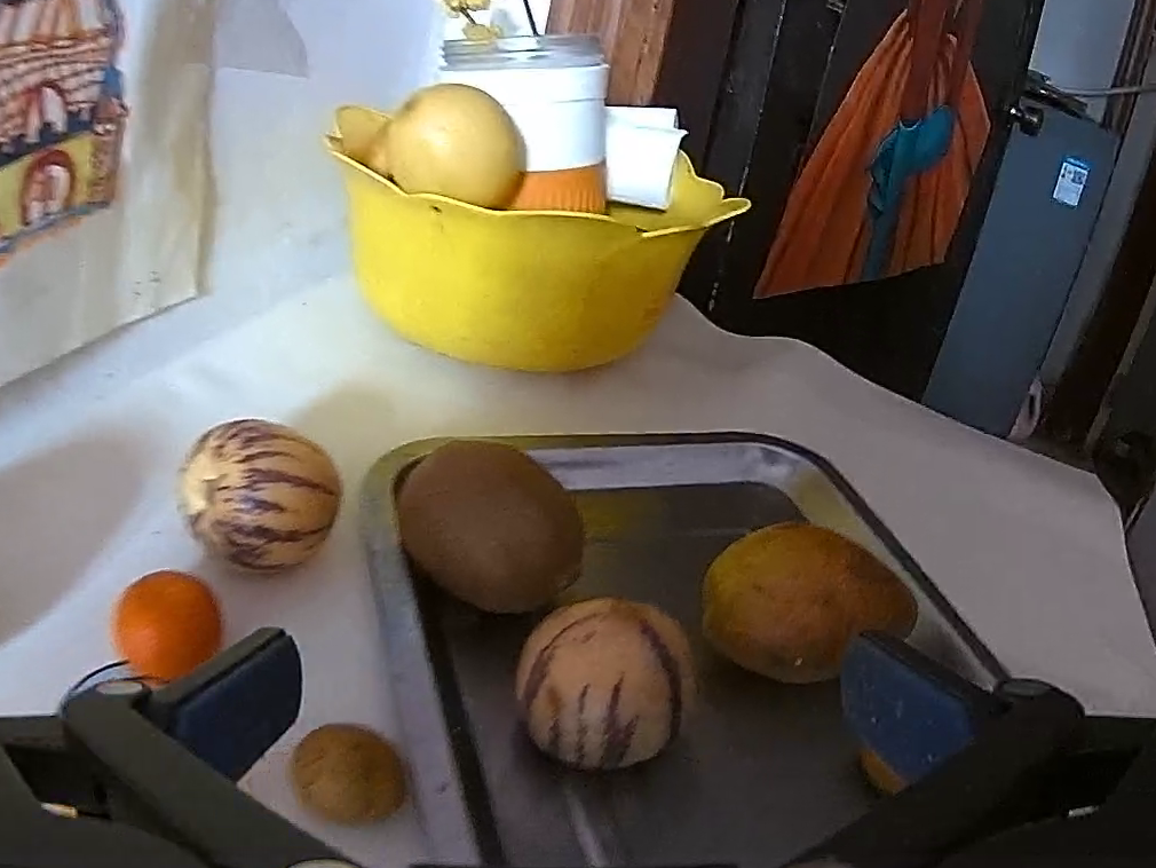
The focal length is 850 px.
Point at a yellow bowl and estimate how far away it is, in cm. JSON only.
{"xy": [521, 291], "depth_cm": 36.7}
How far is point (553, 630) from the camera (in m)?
0.224
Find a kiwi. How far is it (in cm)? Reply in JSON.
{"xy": [483, 518], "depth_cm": 26.0}
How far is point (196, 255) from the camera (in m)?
0.369
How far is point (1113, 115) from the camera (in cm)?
180.6
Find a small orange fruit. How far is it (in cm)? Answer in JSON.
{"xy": [165, 621], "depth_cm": 21.2}
